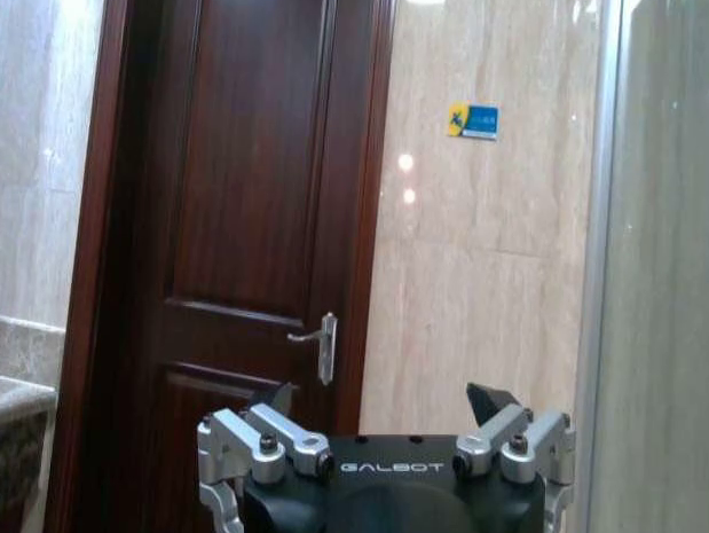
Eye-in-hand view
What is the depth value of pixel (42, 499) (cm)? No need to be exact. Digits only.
102

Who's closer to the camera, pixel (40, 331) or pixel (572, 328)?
pixel (572, 328)

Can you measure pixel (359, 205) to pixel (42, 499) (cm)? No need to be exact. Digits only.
105

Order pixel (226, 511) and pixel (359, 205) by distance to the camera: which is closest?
pixel (226, 511)

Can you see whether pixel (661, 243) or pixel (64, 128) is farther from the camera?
pixel (64, 128)

